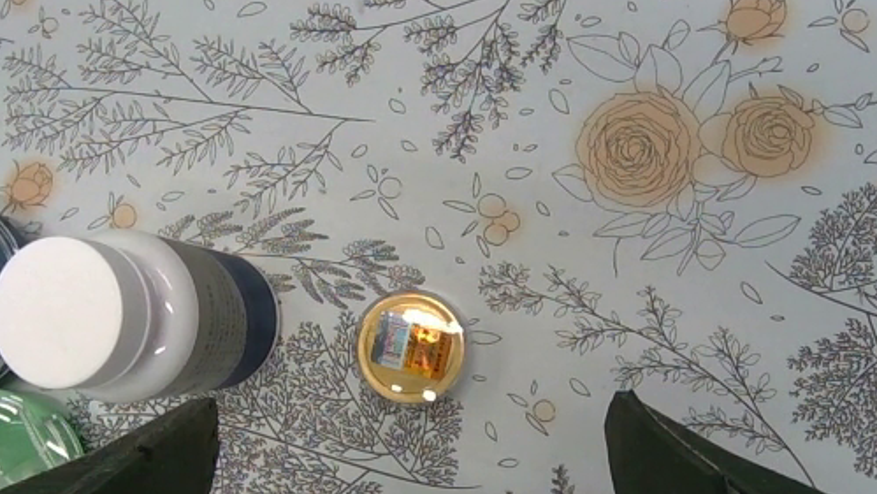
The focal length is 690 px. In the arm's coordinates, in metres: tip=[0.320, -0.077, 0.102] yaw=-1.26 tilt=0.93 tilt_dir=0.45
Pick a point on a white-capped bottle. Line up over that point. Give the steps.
White-capped bottle: at (120, 319)
Where the gripper would land: (464, 393)
Offset right in the picture ≈ -0.074 m
Offset up in the picture ≈ 0.022 m
Picture right, in the arm's axes = (cos(yaw), sin(yaw)) = (cos(-1.26), sin(-1.26)) = (0.306, -0.952)
Picture up, in the arm's axes = (-sin(yaw), cos(yaw)) = (0.952, 0.306)
Move = offset right * picture right + offset up * picture up = -0.074 * (0.306, -0.952) + 0.022 * (0.952, 0.306) = (-0.002, 0.077) m
New position = tip + move = (0.320, -0.077) + (-0.002, 0.077) = (0.318, 0.000) m
Length of the move = sqrt((-0.002)^2 + 0.077^2) = 0.077 m
Lined up already (within 0.02 m)? 0.077 >= 0.02, so no
